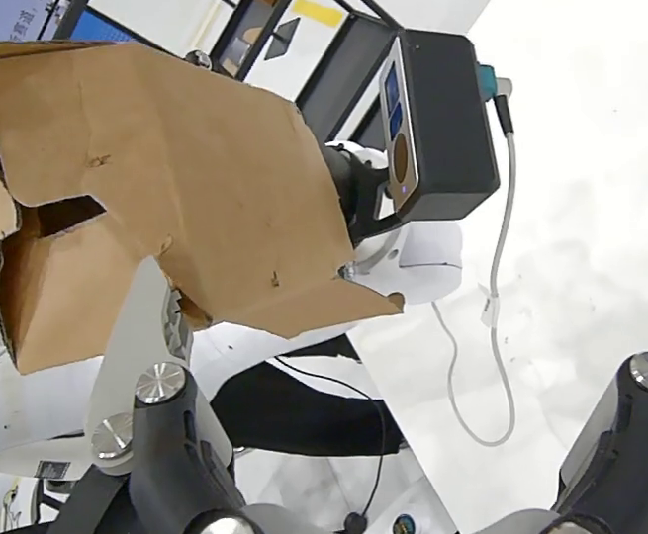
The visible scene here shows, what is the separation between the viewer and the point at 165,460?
3.16 inches

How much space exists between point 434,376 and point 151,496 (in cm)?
48.6

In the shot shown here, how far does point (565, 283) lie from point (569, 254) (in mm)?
29

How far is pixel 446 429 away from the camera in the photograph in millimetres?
497

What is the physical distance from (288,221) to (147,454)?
11.2cm

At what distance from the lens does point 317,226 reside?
0.199 metres

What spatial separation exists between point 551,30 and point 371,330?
0.449 metres

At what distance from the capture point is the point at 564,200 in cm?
45.0

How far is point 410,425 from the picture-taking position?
1.775ft

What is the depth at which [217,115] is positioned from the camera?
0.539 ft

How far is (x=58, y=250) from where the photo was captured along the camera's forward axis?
0.156 meters

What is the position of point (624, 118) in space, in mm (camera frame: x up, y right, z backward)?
(146, 290, -414)

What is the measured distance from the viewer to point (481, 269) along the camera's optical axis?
518 millimetres

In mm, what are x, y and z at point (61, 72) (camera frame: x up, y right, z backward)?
(53, -72, -139)

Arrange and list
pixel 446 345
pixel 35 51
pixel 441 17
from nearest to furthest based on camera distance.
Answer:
pixel 35 51, pixel 446 345, pixel 441 17

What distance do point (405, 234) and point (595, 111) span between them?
1.031 ft

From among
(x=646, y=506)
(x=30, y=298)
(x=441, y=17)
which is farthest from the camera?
(x=441, y=17)

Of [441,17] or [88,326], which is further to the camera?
[441,17]

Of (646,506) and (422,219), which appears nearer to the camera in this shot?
(646,506)

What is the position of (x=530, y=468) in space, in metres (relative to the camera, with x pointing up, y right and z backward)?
(-0.183, 0.178, -0.409)

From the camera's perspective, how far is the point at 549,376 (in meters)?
0.417

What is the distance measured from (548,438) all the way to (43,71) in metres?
0.430

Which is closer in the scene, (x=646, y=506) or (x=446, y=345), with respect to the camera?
(x=646, y=506)
